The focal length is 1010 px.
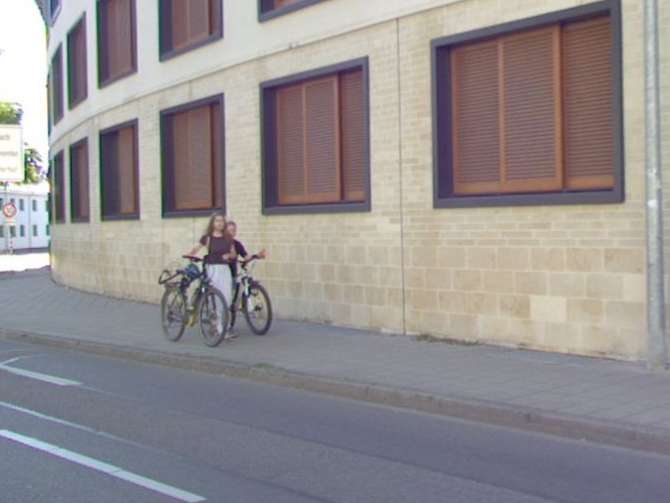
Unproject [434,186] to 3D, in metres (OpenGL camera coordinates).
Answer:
(1.27, 0.79, -12.58)

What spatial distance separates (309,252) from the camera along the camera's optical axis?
15.1m

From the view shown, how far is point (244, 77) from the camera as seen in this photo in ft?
54.6

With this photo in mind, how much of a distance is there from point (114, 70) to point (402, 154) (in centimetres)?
1234

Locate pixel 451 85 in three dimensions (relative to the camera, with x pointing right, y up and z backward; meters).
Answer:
(1.47, 2.02, -12.42)

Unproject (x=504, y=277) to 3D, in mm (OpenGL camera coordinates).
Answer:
(1982, -292, -11547)

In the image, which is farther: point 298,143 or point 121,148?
point 121,148

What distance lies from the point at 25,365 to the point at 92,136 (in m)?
12.2

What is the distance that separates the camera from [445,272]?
1241cm

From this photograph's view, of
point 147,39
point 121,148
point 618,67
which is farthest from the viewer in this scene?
point 121,148

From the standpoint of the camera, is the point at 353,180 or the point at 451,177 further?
the point at 353,180

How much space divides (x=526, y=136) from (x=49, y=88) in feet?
82.2

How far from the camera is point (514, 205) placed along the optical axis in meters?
11.3

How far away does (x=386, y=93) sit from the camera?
43.7ft

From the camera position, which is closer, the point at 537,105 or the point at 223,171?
the point at 537,105

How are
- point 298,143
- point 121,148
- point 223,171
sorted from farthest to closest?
point 121,148 > point 223,171 > point 298,143

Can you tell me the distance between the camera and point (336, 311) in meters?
14.5

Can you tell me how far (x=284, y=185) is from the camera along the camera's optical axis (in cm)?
1598

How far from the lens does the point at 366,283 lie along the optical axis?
45.3 ft

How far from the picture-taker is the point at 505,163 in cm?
1171

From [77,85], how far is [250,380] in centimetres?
1894

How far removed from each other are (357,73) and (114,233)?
410 inches

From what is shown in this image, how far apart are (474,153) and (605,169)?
204 centimetres
